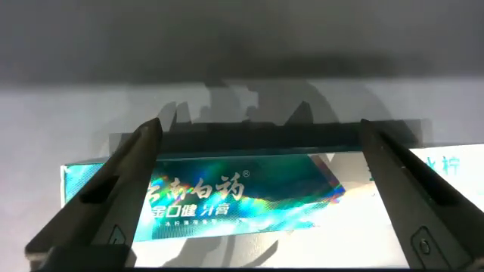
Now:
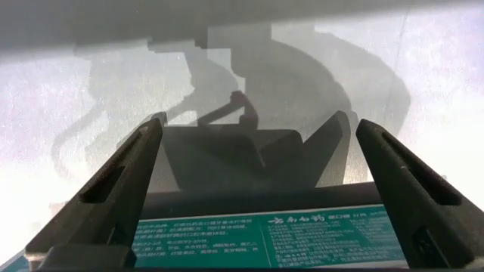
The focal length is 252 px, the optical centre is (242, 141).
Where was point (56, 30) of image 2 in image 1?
[119, 74]
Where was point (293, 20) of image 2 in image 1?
[298, 83]
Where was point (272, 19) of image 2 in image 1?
[283, 81]
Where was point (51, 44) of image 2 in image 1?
[113, 84]
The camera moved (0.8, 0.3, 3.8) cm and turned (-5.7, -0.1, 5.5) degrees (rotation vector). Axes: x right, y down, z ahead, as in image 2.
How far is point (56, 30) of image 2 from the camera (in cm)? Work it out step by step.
In image 1: (119, 74)
Lens distortion: small
Without the rotation = (119, 74) rotated by (5.7, 0.1, -5.5) degrees = (109, 59)
Shift in x = 109 − 56 = 53 px
Pixels from centre = 109 − 242 = -133 px
Depth = (focal length × move right − pixels from centre × move ahead) ÷ shift = (252 × 0.8 − (-133) × 3.8) ÷ 53 = (201.6 − (-505.4)) ÷ 53 = 707 ÷ 53 = 13.3 cm
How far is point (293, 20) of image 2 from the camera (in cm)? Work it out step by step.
In image 1: (298, 83)
Lens distortion: small
Without the rotation = (298, 83) rotated by (5.7, 0.1, -5.5) degrees = (293, 51)
Shift in y = 51 − 20 = 31 px
Pixels from centre = 51 − 141 = -90 px
Depth = (focal length × move down − pixels from centre × move ahead) ÷ shift = (252 × 0.3 − (-90) × 3.8) ÷ 31 = (75.6 − (-342)) ÷ 31 = 417.6 ÷ 31 = 13.5 cm
